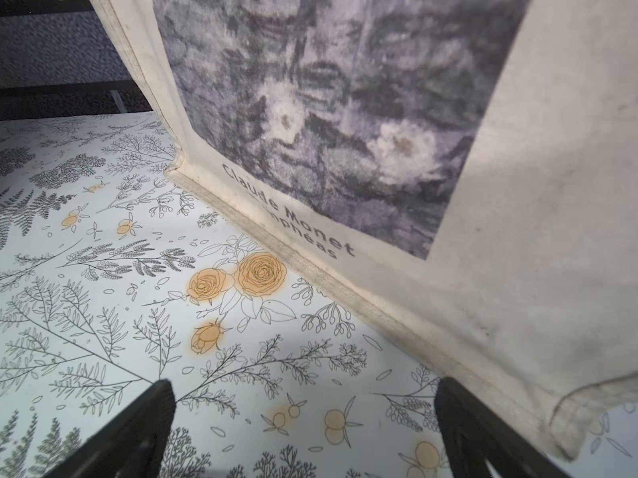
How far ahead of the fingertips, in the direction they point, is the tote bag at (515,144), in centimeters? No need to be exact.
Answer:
1 centimeter
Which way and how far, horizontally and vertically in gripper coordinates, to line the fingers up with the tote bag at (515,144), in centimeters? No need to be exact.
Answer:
Right 6 centimeters, up 8 centimeters
